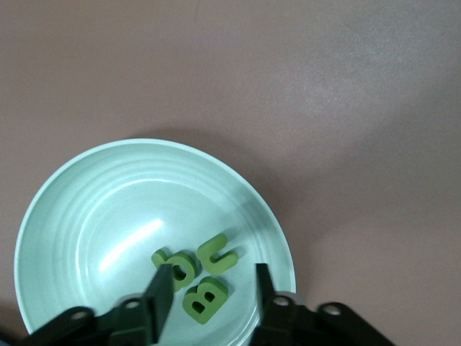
In the wrist camera view, aligning the jaws with the plate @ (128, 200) takes a move of 6.6 centimetres left and 3.5 centimetres up.
The distance from the camera to the plate is 20.7 centimetres.
Pointing the fingers straight at the green letter @ (205, 298) calls for a shift of 0.8 centimetres left and 3.4 centimetres down.
